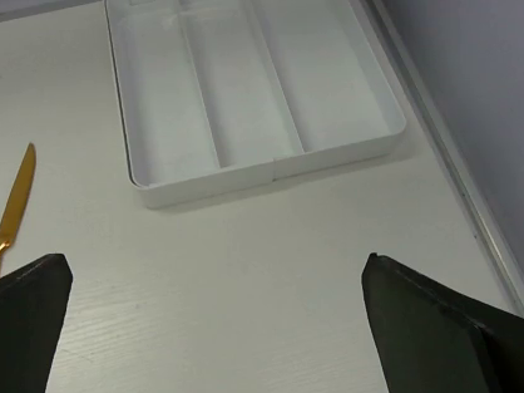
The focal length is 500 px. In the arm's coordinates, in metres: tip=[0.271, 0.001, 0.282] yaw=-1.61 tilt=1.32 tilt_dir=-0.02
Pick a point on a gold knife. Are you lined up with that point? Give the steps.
Gold knife: at (9, 212)
Spot straight below the gripper: (239, 379)
Error right in the image ≈ -0.224 m
Error up in the image ≈ 0.154 m
Image right, in the arm's axes = (cos(yaw), sin(yaw)) = (cos(-1.61), sin(-1.61)) = (-0.039, -0.999)
Image up, in the arm's axes = (-sin(yaw), cos(yaw)) = (0.999, -0.039)
Move = error right × image right + error up × image up = -0.224 × (-0.039, -0.999) + 0.154 × (0.999, -0.039) = (0.163, 0.218) m
Target = tip + move = (0.271, 0.001) + (0.163, 0.218) = (0.434, 0.219) m
Length of the move = √(0.163² + 0.218²) = 0.272 m
Lined up (within 0.02 m)? 0.272 ≥ 0.02, so no
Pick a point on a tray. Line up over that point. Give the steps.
Tray: at (322, 59)
Spot straight below the gripper: (239, 379)
Error right in the image ≈ 0.097 m
Error up in the image ≈ 0.329 m
Image right, in the arm's axes = (cos(yaw), sin(yaw)) = (cos(-1.61), sin(-1.61)) = (-0.039, -0.999)
Image up, in the arm's axes = (-sin(yaw), cos(yaw)) = (0.999, -0.039)
Move = error right × image right + error up × image up = 0.097 × (-0.039, -0.999) + 0.329 × (0.999, -0.039) = (0.325, -0.110) m
Target = tip + move = (0.271, 0.001) + (0.325, -0.110) = (0.596, -0.109) m
Length of the move = √(0.325² + (-0.110)²) = 0.343 m
Lined up before moving (within 0.02 m)? 0.343 ≥ 0.02, so no
